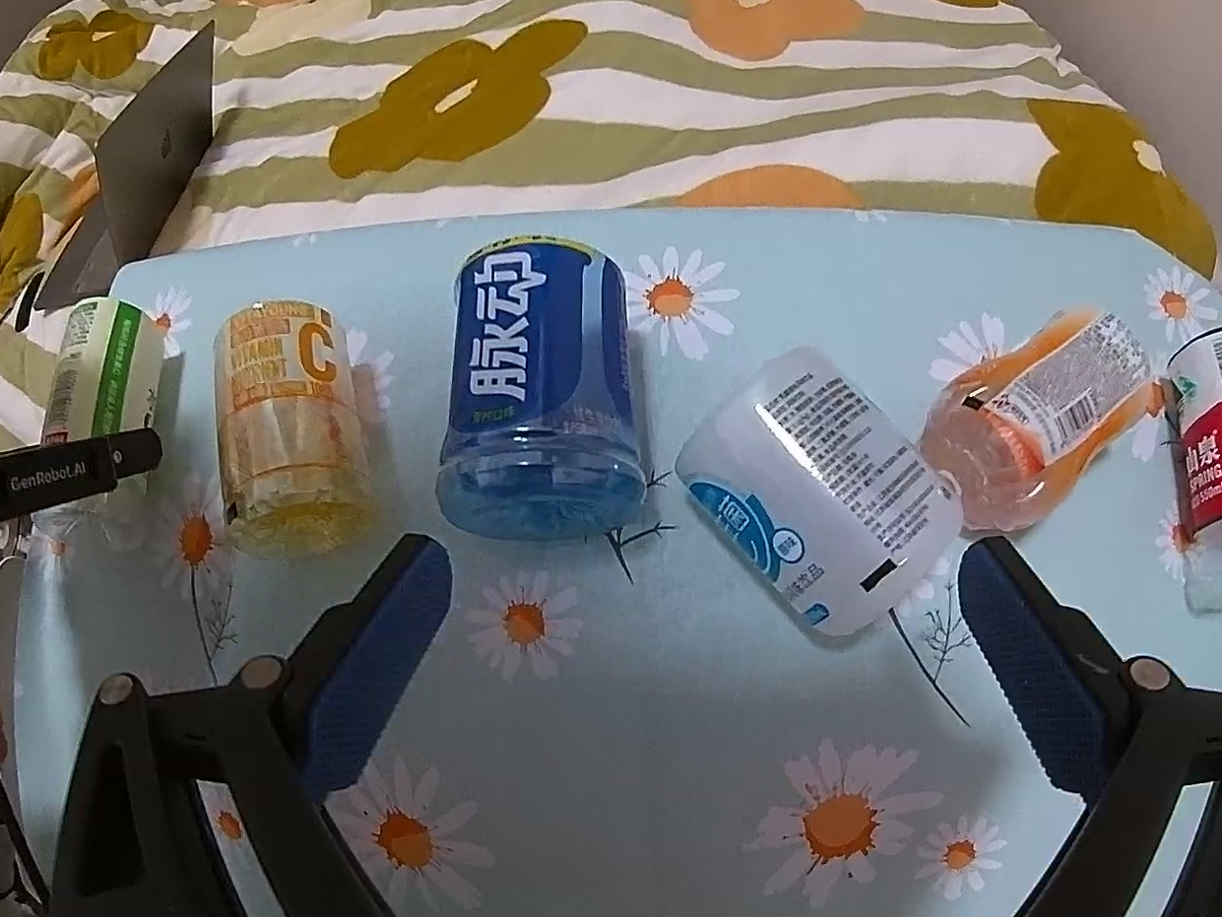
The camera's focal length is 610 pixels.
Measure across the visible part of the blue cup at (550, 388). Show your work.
Physical size: about 5.5 cm
Opposite edges: (451, 388), (629, 388)
Size in pixels = 629 - 451 = 178 px
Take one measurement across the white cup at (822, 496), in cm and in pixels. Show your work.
Physical size: about 6.0 cm
Opposite edges: (748, 563), (898, 430)
Size in pixels = sqrt((898 - 748)^2 + (563 - 430)^2) = 200 px
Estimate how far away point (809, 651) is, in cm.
19.2
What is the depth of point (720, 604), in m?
0.199
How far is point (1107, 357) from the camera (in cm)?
18.7
